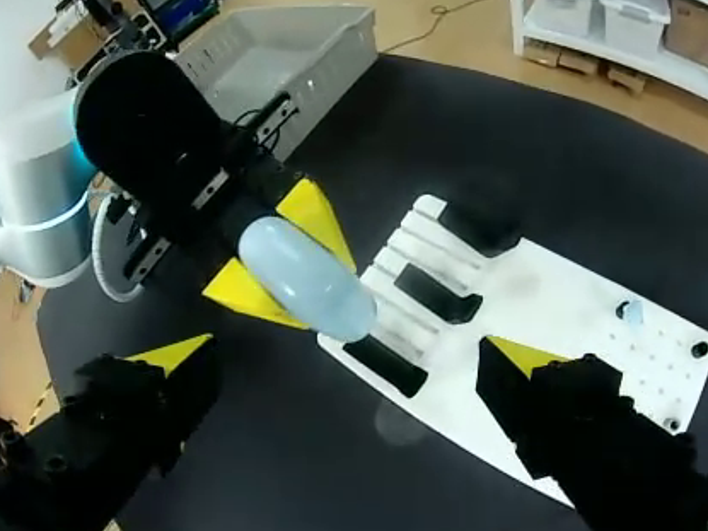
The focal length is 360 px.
shallower of the surface at <280, 53> and the surface at <321, 420>: the surface at <321, 420>
camera range to the surface at <311, 21>: 45 cm
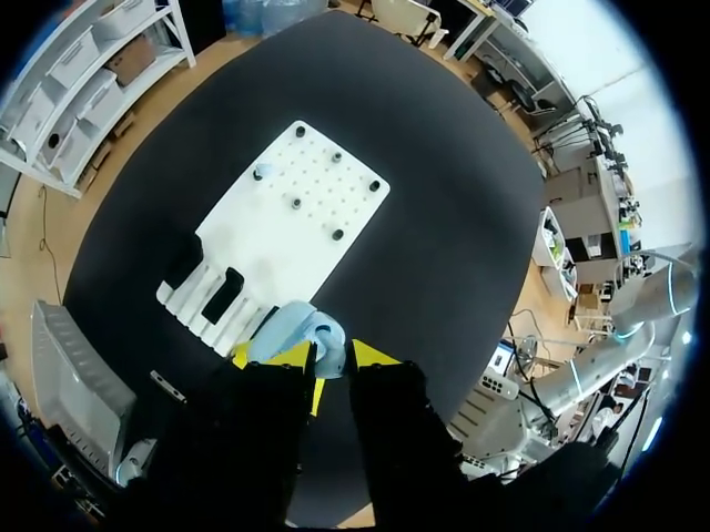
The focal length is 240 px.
shallower of the surface at <533, 350> and the surface at <205, 273>: the surface at <205, 273>
camera range to the surface at <166, 241>: 24 cm
